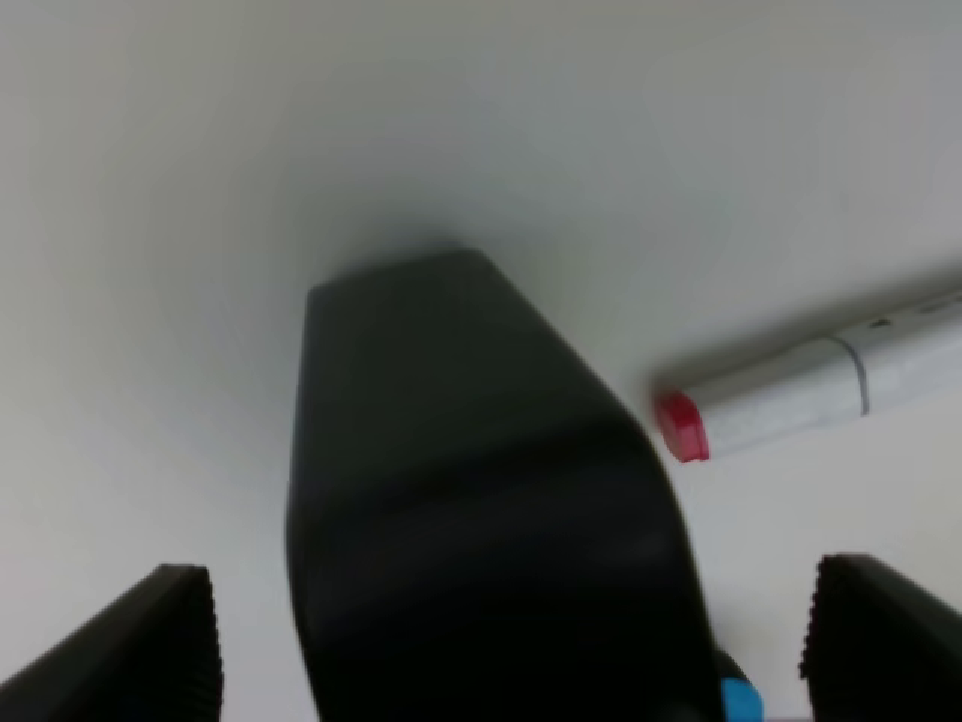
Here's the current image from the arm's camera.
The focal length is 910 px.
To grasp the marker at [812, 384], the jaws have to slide right.
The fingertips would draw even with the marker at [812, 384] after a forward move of 6 centimeters.
